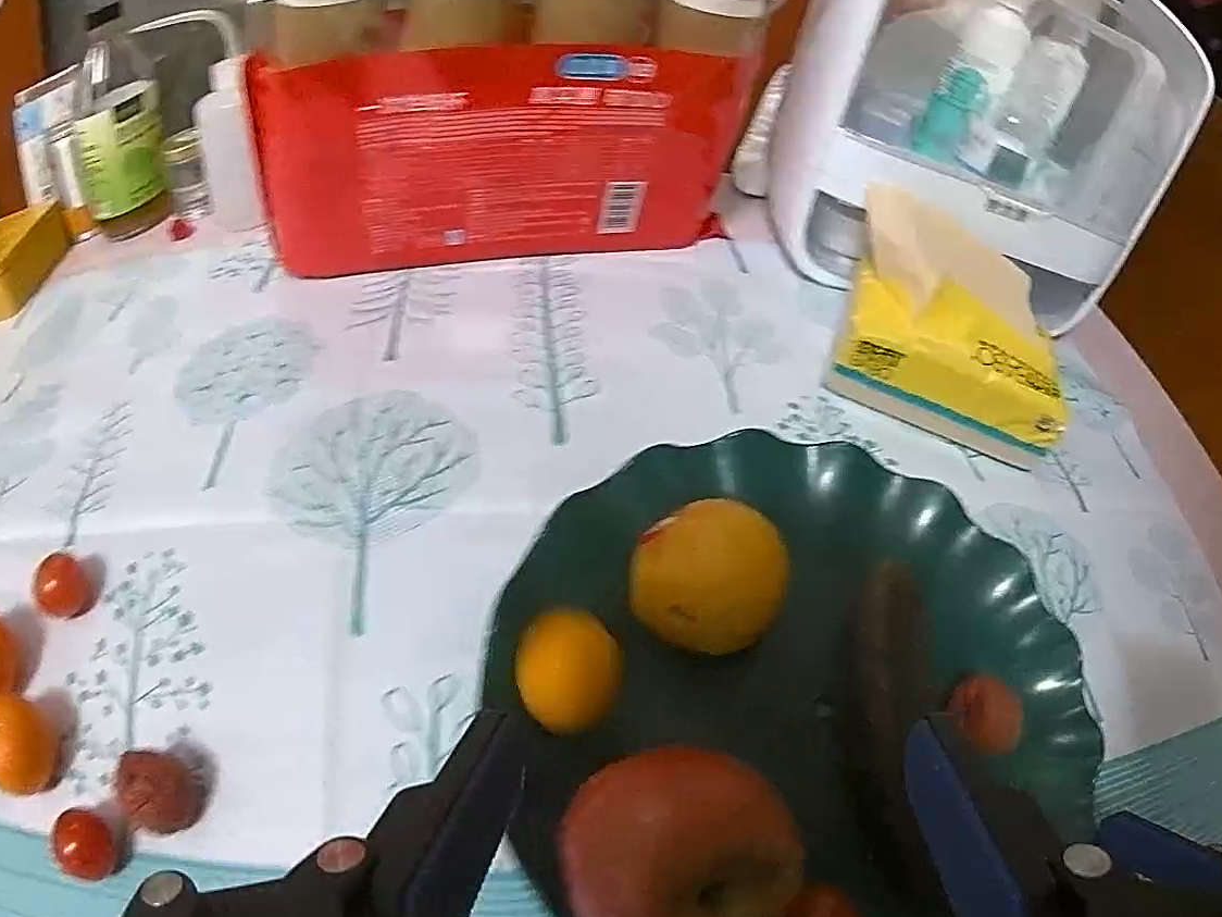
Suppose the yellow tissue pack at (x=950, y=366) were placed in the apple at (x=678, y=860)'s spot. Would it appear larger in the camera image than it does now?
yes
Is it false that the larger yellow-orange fruit at (x=710, y=572) is closer to the camera than the apple at (x=678, y=860)?
yes
Would a gripper nudging the yellow tissue pack at (x=950, y=366) straight to the image's vertical midline push it left or right?
left
Which of the apple at (x=678, y=860) or the yellow tissue pack at (x=950, y=366) sits with a smaller gap to the image's lower border?
the apple
After a horizontal mirror of the image, is the apple at (x=678, y=860) found to the right or left of the yellow tissue pack at (x=950, y=366)?
right
